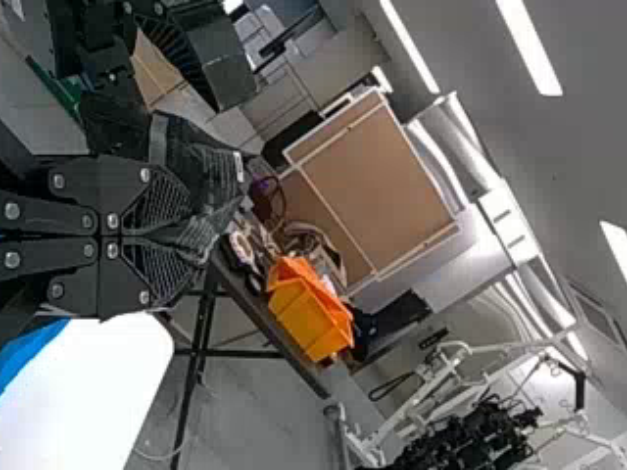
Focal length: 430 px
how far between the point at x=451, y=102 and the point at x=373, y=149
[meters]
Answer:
Roughly 1.204 m in a straight line.
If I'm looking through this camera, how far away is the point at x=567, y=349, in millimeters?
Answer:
That's 5405 mm.
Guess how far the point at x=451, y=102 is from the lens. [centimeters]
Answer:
The point at x=451, y=102 sits about 418.6 cm away.
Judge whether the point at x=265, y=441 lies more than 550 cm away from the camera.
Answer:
No.
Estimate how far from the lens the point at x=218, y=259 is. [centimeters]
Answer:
Roughly 131.6 cm from the viewpoint.
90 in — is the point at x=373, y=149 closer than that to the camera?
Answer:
No.
